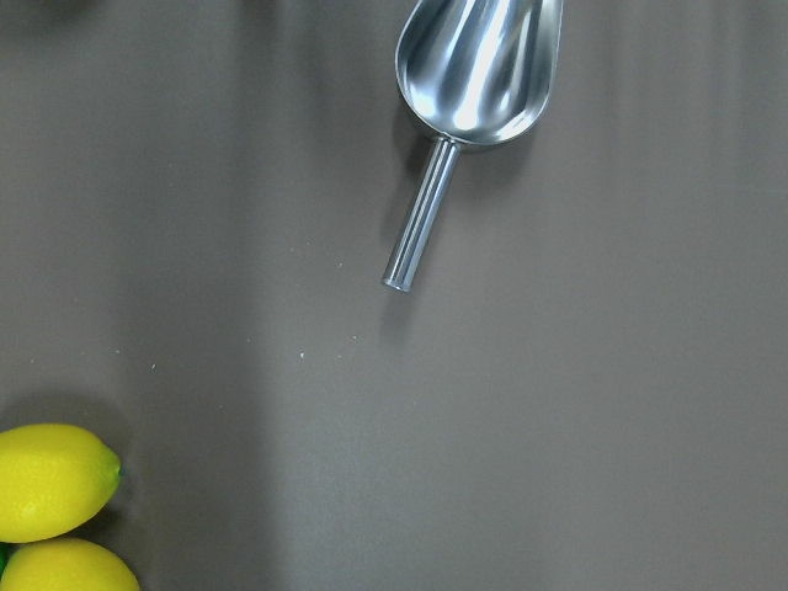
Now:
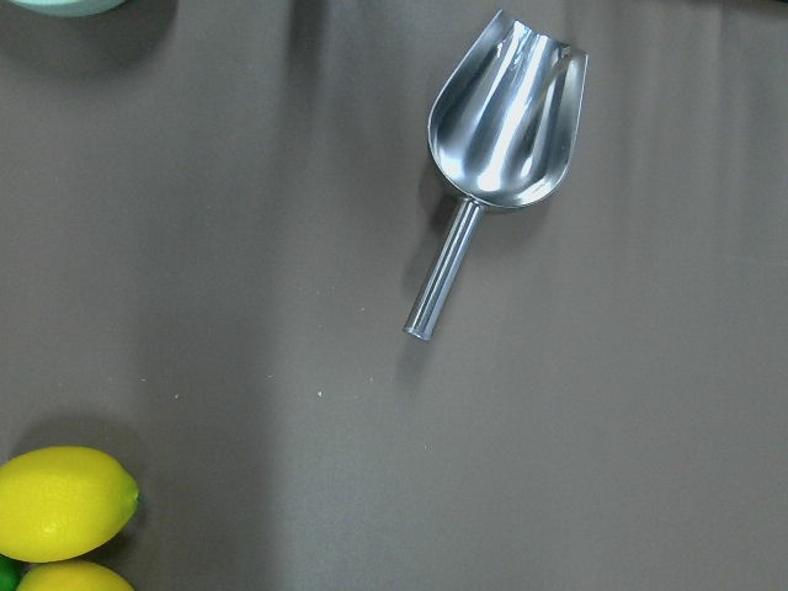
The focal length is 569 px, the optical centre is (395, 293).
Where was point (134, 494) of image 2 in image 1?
[115, 468]
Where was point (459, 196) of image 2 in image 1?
[434, 136]
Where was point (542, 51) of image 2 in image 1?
out of view
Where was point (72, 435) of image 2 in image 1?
[48, 412]
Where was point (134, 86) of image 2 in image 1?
[79, 40]
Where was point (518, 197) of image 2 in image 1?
[498, 133]
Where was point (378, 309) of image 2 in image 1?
[357, 263]
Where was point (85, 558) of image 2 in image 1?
[71, 536]
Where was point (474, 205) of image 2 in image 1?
[450, 144]
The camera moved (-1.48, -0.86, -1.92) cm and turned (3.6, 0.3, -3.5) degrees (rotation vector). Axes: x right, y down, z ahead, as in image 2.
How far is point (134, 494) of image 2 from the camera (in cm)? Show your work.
In image 1: (115, 468)
Lens distortion: small
Without the rotation = (115, 468) rotated by (-3.6, -0.3, 3.5) degrees = (94, 490)
Disparity in x = 94 - 134 = -40 px
Pixels from centre = 94 - 395 = -301 px
Depth = (focal length · move right - pixels from centre · move ahead) / disparity = (569 · (-1.48) - (-301) · (-1.92)) / (-40) = (-842.12 - 577.92) / (-40) = -1420.04 / (-40) = 35.5 cm
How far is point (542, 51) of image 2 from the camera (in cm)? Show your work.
In image 1: out of view, so can't triangulate
Depth ≈ 40.1 cm
